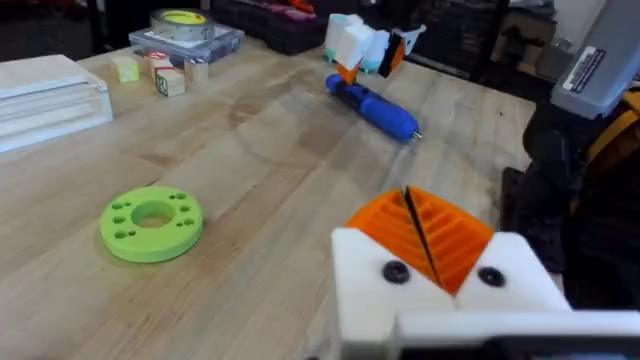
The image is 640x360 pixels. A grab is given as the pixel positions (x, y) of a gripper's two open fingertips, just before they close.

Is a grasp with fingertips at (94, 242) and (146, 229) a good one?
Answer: Yes

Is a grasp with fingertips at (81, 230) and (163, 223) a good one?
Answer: Yes

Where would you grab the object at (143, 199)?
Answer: [[94, 234], [150, 225]]

